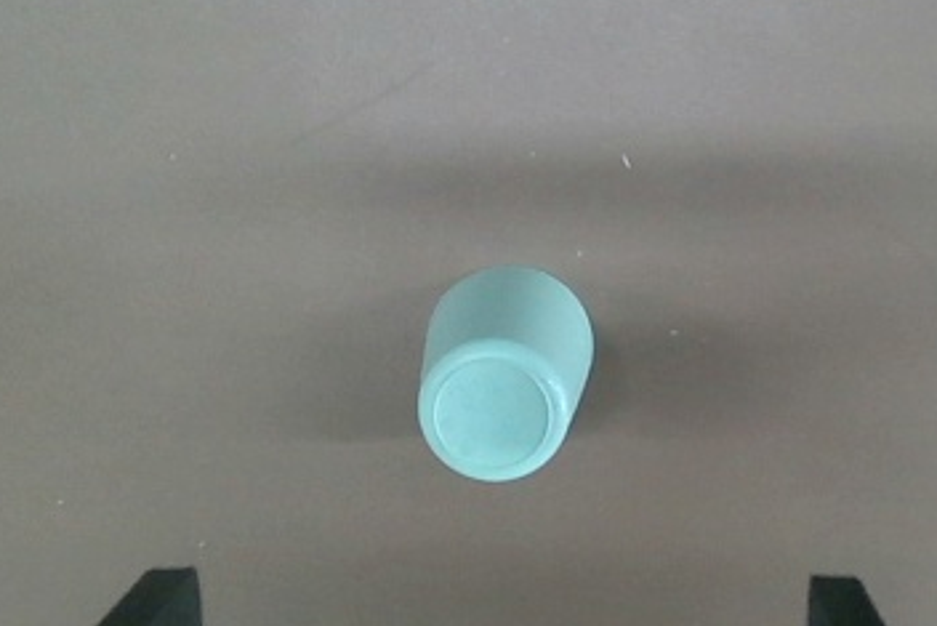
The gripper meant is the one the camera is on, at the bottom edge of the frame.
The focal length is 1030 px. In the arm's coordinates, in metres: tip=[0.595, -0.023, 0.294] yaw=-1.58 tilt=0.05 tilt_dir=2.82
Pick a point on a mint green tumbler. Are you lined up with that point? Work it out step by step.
Mint green tumbler: at (509, 347)
Going straight down, the gripper lands at: (562, 253)
Offset right in the image ≈ -0.018 m
Offset up in the image ≈ -0.021 m
Image right, in the arm's axes = (cos(yaw), sin(yaw)) = (cos(-1.58), sin(-1.58)) = (-0.009, -1.000)
Image up, in the arm's axes = (-sin(yaw), cos(yaw)) = (1.000, -0.009)
Move = offset right × image right + offset up × image up = -0.018 × (-0.009, -1.000) + (-0.021) × (1.000, -0.009) = (-0.021, 0.018) m
Target = tip + move = (0.595, -0.023) + (-0.021, 0.018) = (0.574, -0.005) m
Length of the move = √((-0.021)² + 0.018²) = 0.028 m
Lined up (within 0.02 m)? 0.028 ≥ 0.02, so no
